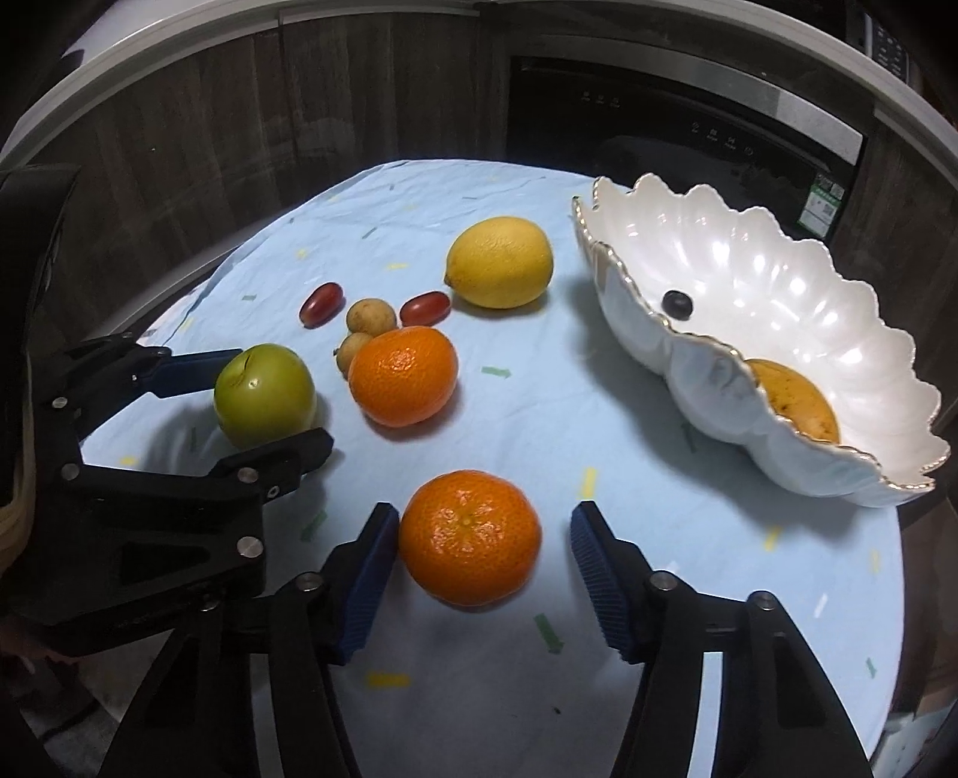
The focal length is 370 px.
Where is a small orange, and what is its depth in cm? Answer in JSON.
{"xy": [470, 533], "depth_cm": 10.2}
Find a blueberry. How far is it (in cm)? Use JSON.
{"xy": [676, 303], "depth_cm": 20.1}
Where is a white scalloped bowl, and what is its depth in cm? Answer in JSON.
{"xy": [766, 292], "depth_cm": 23.0}
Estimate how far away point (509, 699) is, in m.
0.10
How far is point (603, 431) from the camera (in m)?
0.16
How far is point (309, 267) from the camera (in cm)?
24.0
